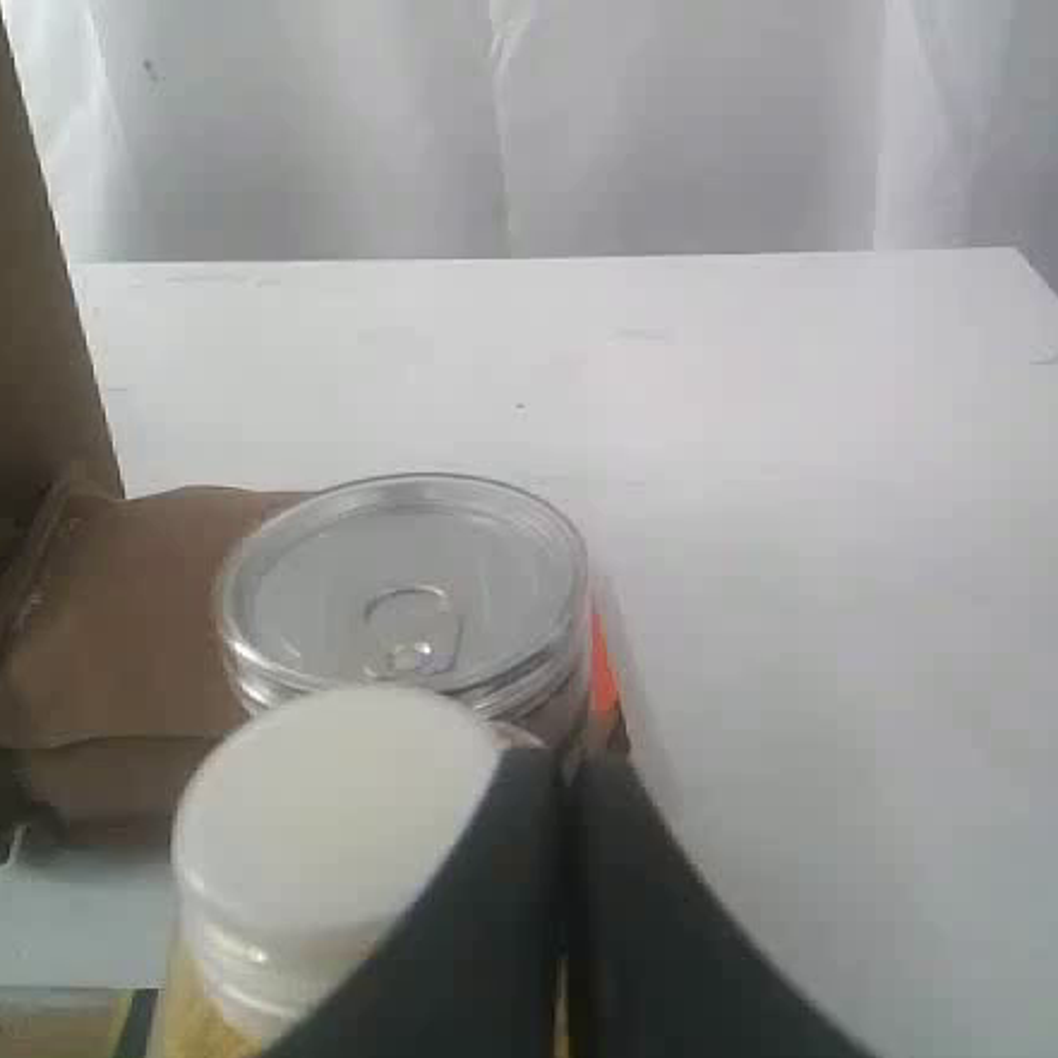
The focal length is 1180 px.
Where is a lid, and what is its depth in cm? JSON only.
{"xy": [433, 581], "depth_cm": 22.8}
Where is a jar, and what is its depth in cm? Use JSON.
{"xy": [320, 816], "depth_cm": 12.5}
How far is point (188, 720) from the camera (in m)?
0.297
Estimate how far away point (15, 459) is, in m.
0.355
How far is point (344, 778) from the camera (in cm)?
12.9
